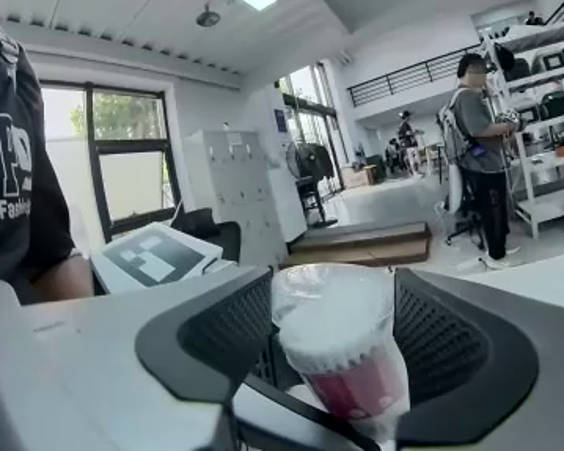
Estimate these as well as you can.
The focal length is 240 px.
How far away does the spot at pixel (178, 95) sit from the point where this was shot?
259 centimeters from the camera.
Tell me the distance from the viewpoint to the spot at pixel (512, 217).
About 186 centimeters from the camera.
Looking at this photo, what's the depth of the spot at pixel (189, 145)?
The depth is 257 centimeters.
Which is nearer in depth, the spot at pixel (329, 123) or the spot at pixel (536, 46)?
The spot at pixel (536, 46) is closer to the camera.
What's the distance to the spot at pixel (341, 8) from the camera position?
Close to 183 centimeters.
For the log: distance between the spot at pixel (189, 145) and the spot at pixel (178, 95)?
Just about 71 centimeters.
